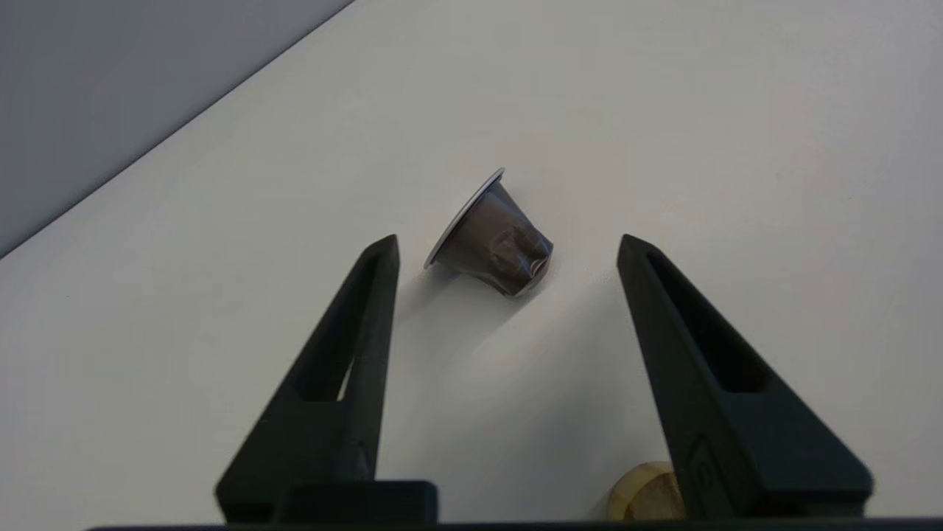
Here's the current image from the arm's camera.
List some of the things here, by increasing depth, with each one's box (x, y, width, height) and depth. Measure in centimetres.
1. round wooden object: [607, 462, 78, 59], 11.6 cm
2. brown coffee capsule: [425, 167, 128, 130], 13.2 cm

